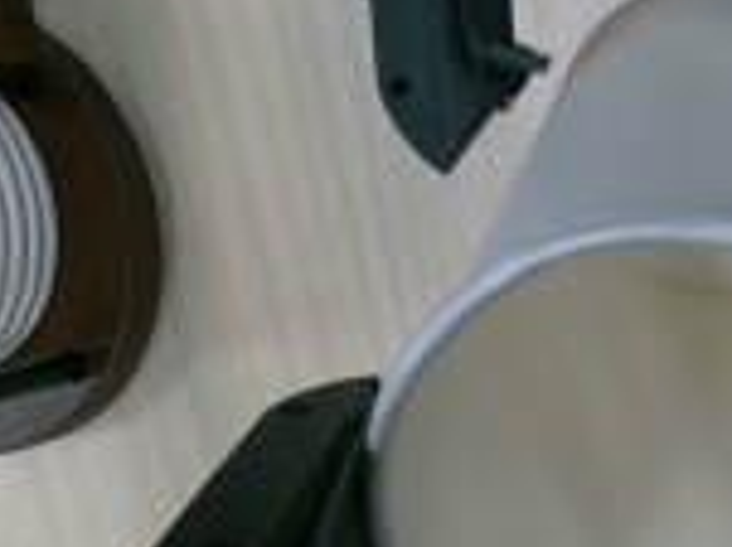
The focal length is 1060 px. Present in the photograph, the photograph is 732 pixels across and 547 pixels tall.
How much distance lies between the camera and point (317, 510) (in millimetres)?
78

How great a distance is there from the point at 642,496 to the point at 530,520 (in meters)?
0.018

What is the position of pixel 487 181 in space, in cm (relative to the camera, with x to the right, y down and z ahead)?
(2.6, -1.9, 22.2)

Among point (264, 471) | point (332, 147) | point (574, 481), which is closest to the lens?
point (264, 471)

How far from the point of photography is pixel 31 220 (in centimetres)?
25.2

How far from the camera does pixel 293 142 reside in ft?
0.796

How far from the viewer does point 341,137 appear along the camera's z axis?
0.237 metres

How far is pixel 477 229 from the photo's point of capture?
22.5 cm

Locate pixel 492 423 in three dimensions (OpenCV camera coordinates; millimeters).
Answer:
(12, 15, 102)

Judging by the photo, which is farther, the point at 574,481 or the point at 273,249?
the point at 273,249

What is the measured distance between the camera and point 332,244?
9.50 inches

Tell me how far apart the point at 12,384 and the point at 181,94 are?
0.073 m

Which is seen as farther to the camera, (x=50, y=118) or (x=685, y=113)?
(x=50, y=118)

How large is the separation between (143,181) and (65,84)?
2.6cm

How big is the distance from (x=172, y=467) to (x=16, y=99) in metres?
0.091

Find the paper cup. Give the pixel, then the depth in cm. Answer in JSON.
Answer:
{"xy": [710, 496], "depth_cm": 11.1}

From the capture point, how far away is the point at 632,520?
0.107 meters

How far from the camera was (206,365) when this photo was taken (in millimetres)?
261
